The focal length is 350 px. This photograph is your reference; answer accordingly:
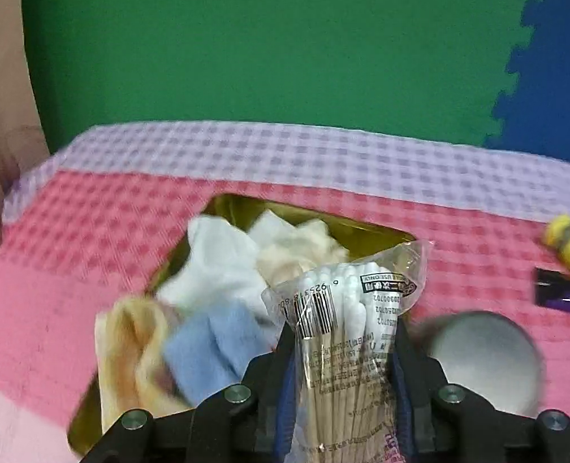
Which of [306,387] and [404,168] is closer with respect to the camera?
[306,387]

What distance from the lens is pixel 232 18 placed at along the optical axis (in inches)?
15.37

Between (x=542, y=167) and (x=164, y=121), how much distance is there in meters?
0.566

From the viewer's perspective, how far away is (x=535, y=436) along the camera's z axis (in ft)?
0.171

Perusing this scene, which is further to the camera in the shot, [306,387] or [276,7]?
[276,7]

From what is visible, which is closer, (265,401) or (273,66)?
(265,401)

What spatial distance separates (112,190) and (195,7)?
0.850ft

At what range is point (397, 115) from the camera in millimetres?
442

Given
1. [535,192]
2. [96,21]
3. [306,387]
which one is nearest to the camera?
[306,387]

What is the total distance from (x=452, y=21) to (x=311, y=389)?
0.435 meters

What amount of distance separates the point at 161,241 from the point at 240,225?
0.088 m

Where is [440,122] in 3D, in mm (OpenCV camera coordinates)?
(213, -156, 436)

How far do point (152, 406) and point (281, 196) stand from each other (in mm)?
260

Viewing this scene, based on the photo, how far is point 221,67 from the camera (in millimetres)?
441

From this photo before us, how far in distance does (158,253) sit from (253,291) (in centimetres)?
14.0

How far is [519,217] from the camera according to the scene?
33.4cm

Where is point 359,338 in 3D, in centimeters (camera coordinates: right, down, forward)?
(2.2, 3.2, 9.9)

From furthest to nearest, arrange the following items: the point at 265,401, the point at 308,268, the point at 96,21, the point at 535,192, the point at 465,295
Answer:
the point at 96,21 → the point at 535,192 → the point at 465,295 → the point at 308,268 → the point at 265,401

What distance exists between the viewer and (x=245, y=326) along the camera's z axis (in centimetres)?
16.6

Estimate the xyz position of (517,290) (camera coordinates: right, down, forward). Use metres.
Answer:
(0.212, 0.055, 0.266)

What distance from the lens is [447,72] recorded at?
38.6 centimetres

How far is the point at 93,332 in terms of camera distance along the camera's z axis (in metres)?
0.256

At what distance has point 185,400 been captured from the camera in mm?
156
